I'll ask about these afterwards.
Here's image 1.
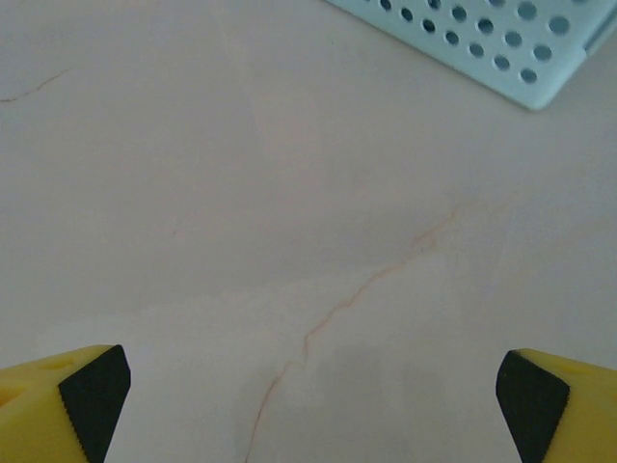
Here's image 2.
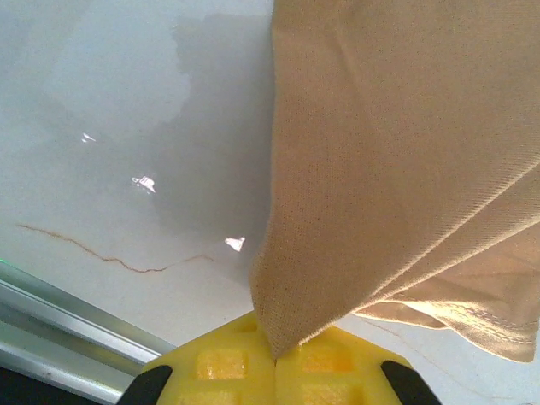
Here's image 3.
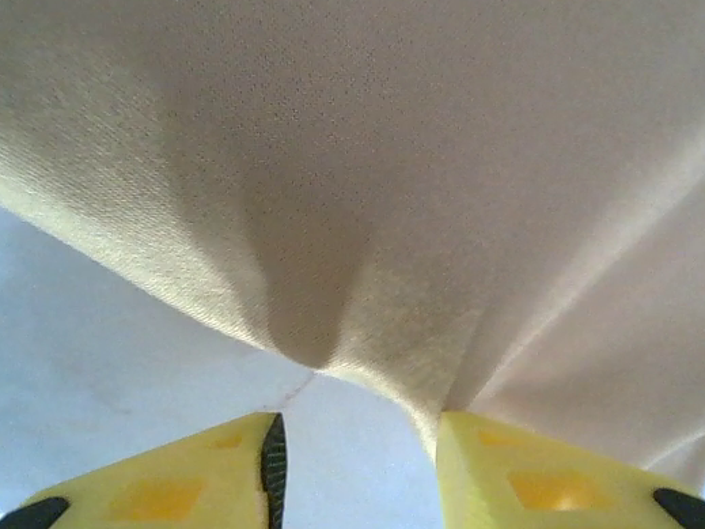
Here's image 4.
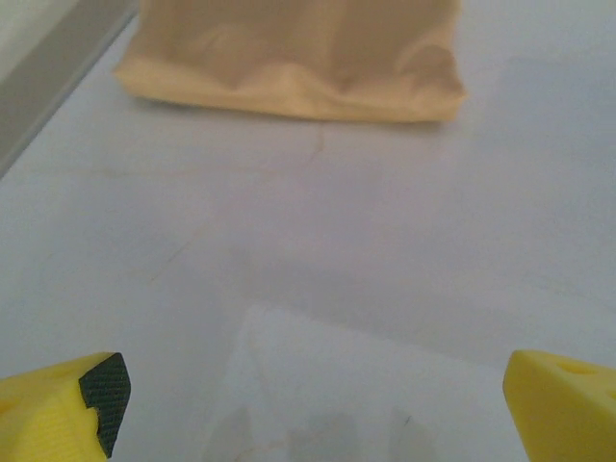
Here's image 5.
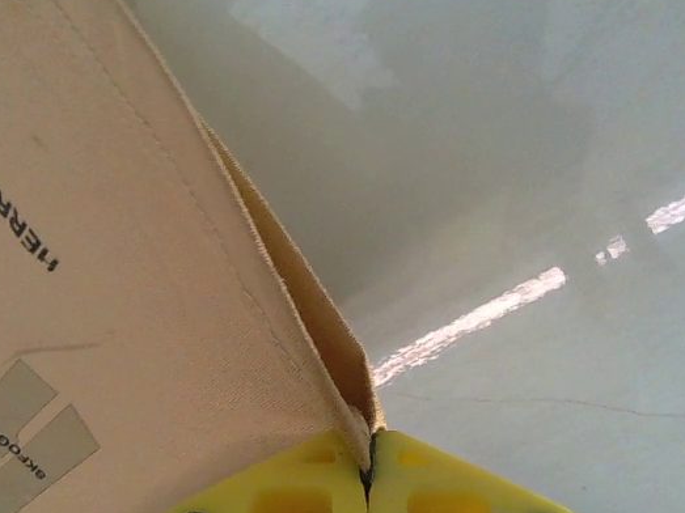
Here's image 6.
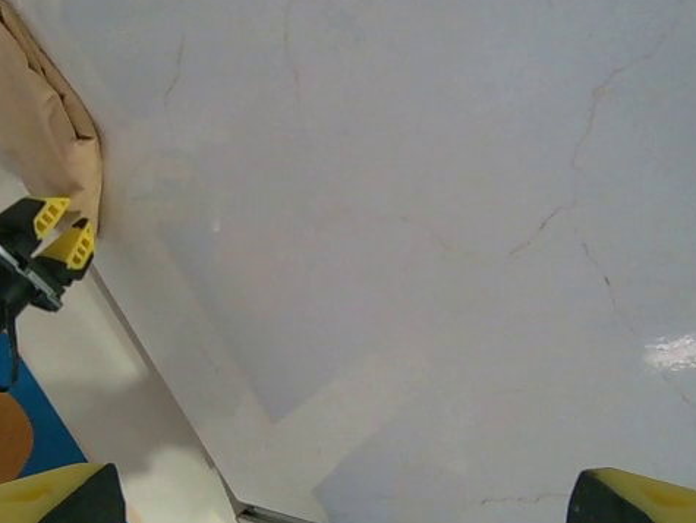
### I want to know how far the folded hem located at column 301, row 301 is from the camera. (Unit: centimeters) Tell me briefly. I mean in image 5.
Somewhere near 12.1 cm.

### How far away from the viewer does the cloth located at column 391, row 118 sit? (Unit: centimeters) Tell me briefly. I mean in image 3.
Somewhere near 8.5 cm.

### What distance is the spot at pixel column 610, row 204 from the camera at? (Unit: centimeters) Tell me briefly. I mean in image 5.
10.7 cm, roughly.

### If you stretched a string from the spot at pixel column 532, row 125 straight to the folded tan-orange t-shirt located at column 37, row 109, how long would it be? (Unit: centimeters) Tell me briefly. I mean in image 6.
Around 49.1 cm.

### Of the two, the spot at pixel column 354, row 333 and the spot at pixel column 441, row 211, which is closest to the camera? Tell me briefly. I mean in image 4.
The spot at pixel column 354, row 333.

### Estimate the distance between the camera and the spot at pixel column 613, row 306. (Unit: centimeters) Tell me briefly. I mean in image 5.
Maybe 11.7 cm.

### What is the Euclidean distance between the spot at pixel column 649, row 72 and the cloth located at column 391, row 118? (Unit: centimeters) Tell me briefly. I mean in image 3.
Approximately 4.5 cm.

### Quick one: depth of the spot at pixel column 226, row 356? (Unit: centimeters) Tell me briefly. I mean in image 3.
11.5 cm from the camera.

